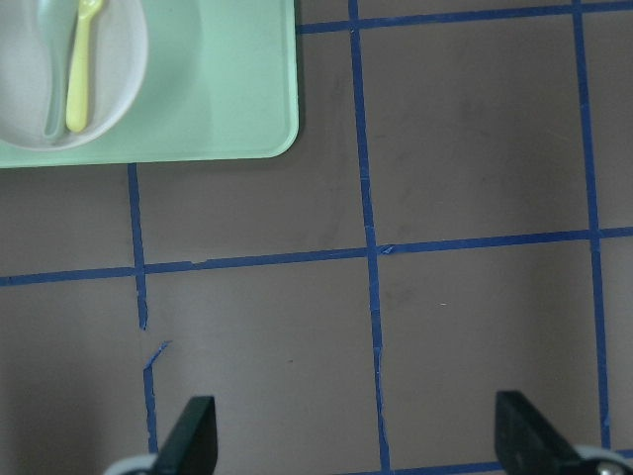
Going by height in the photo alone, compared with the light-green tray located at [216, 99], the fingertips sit lower.
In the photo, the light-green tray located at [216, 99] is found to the left of the gripper.
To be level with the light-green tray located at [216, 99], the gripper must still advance 0.34 metres.
